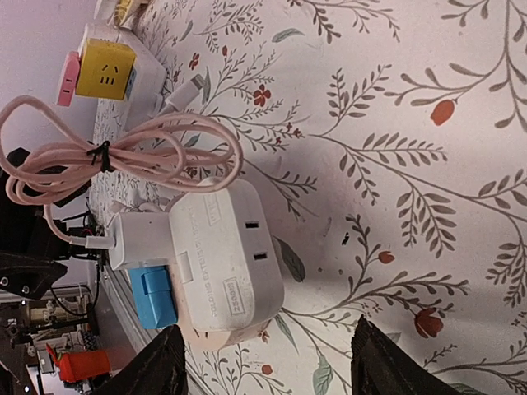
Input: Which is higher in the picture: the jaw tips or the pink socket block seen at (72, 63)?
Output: the pink socket block seen at (72, 63)
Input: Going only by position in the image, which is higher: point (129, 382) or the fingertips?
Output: the fingertips
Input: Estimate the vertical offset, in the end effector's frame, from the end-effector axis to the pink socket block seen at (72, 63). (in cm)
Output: up: 11.7
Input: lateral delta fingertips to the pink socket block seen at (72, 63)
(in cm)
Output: left: 20.2
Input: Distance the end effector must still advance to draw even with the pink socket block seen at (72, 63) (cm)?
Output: 20.0
